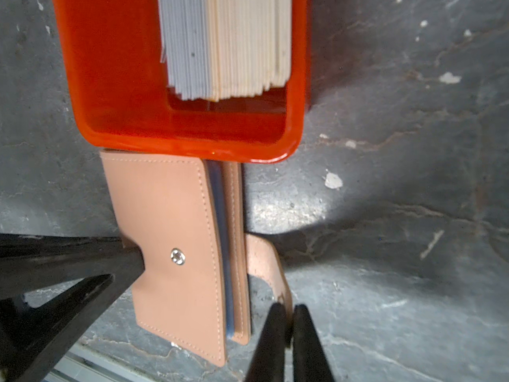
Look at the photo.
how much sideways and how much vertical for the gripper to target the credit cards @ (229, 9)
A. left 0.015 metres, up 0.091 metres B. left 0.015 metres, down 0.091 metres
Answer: A. left 0.015 metres, up 0.091 metres
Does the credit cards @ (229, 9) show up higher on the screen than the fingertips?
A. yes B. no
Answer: A. yes
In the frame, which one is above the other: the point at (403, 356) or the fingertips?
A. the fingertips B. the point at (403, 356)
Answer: A. the fingertips
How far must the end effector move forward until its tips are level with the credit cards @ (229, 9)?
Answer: 0.020 metres.
